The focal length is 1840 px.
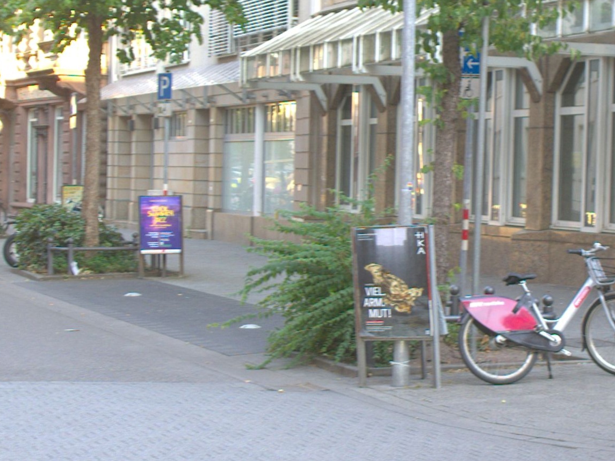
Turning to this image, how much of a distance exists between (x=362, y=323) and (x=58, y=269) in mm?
13963

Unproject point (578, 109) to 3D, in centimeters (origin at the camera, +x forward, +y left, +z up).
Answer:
(2512, -368, 164)

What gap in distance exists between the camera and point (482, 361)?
47.0 feet

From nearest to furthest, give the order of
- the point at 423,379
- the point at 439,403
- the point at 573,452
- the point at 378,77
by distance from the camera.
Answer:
1. the point at 573,452
2. the point at 439,403
3. the point at 423,379
4. the point at 378,77

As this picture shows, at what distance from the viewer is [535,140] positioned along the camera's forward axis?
87.4 ft

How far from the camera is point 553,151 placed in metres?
25.3

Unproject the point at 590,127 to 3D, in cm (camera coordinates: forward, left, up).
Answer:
(2530, -387, 140)

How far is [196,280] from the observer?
27175 mm

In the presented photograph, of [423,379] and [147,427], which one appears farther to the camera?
[423,379]

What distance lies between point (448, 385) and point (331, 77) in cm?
1647

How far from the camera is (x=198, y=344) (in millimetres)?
18109

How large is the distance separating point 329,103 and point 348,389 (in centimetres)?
1980

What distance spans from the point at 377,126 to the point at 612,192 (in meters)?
8.81

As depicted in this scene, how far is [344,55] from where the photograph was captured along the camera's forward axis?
2894 centimetres

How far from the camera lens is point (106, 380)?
47.3 ft

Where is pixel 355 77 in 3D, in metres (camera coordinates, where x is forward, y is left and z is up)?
(30.45, -0.79, 2.51)

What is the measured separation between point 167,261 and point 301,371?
1362 cm

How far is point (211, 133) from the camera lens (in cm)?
4192

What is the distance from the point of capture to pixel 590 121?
25.3m

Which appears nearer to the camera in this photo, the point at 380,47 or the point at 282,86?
the point at 380,47

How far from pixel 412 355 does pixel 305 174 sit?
20.3 meters

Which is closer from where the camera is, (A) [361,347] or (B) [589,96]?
(A) [361,347]

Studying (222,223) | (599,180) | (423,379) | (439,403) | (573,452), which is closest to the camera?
(573,452)
